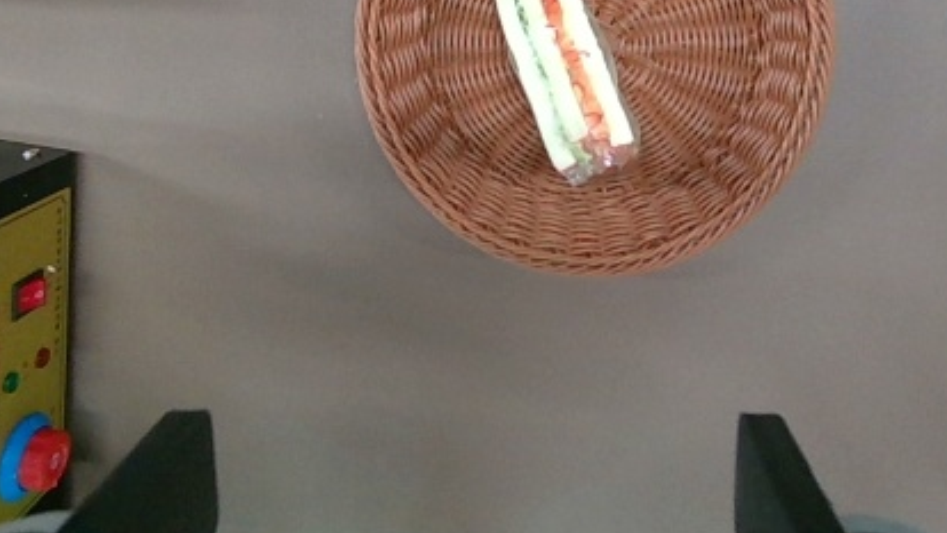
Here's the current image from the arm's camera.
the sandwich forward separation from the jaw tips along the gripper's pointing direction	35.8 cm.
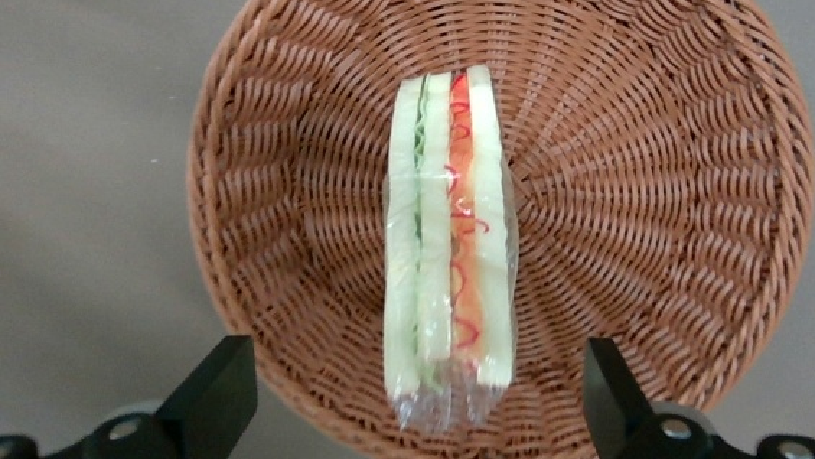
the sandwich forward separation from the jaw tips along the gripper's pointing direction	6.3 cm.
